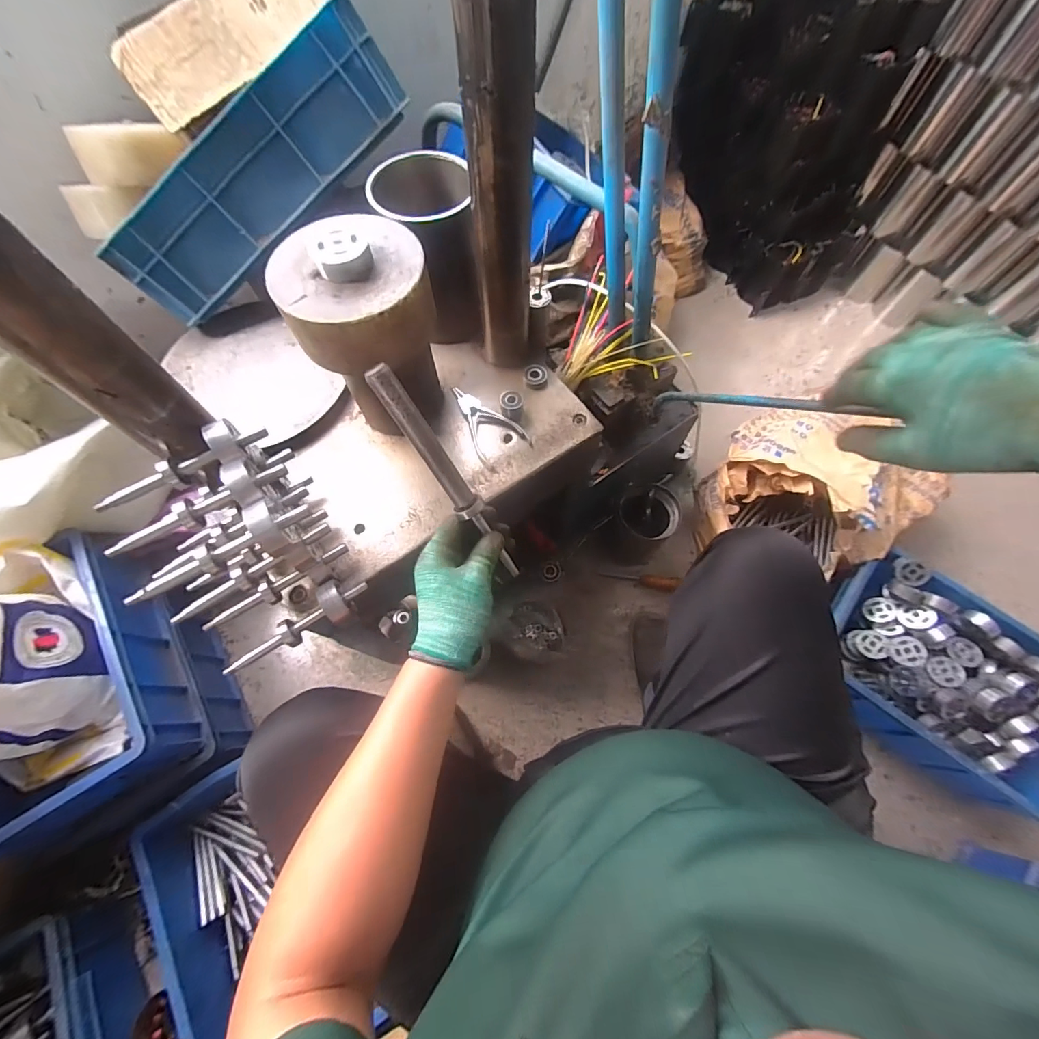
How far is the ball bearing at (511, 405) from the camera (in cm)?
59.9
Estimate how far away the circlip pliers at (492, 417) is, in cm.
59.9
